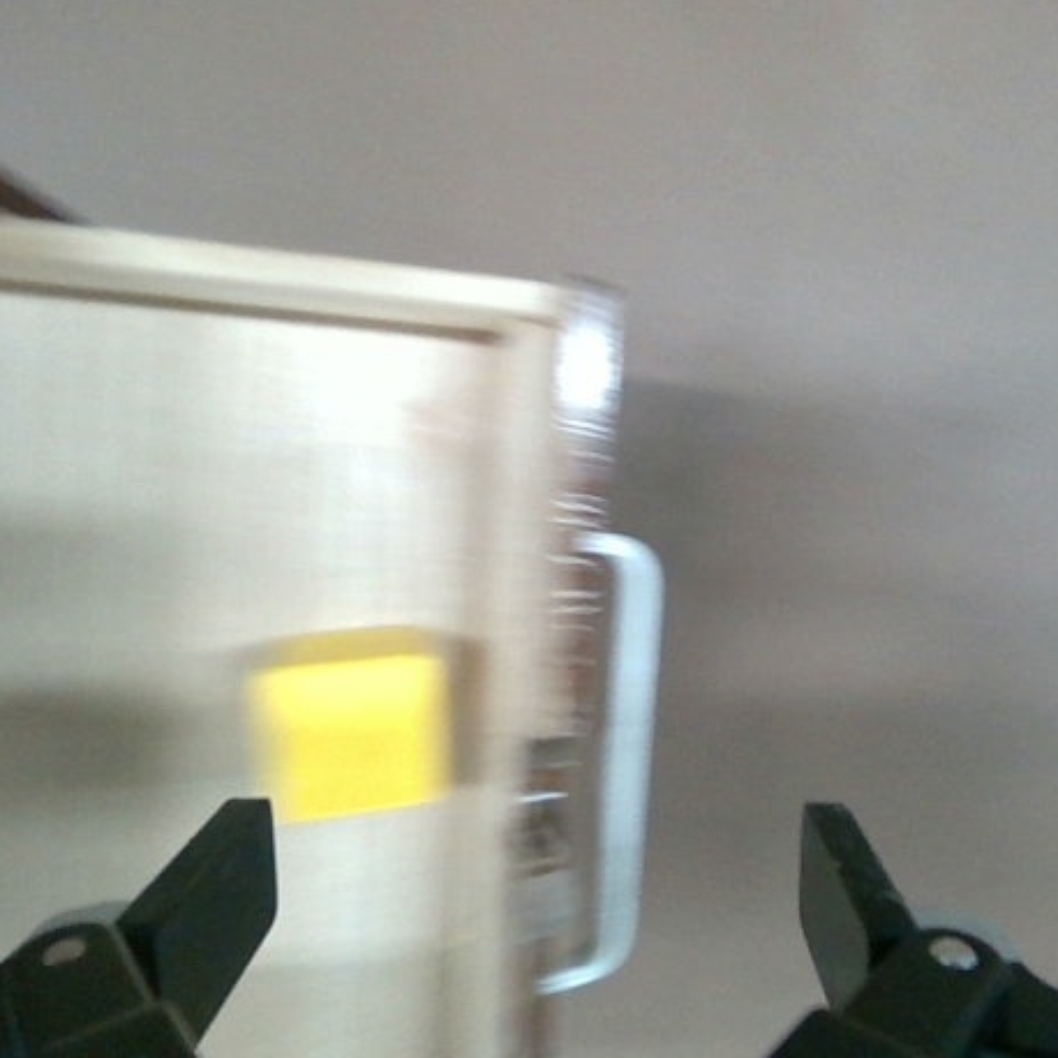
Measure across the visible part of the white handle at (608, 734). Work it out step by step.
Real size ~ 23.7 cm
Edge pixels: (585, 981), (627, 538)
Apparent size = sqrt((627 - 585)**2 + (981 - 538)**2) = 445 px
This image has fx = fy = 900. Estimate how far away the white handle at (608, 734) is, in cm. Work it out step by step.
Depth = focal length * real size / apparent size = 900 * 23.7 / 445 = 47.9 cm
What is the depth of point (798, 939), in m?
0.494
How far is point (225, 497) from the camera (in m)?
0.234
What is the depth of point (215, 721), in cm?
23.7
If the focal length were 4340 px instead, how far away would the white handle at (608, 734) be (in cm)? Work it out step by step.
Depth = focal length * real size / apparent size = 4340 * 23.7 / 445 = 231.1 cm
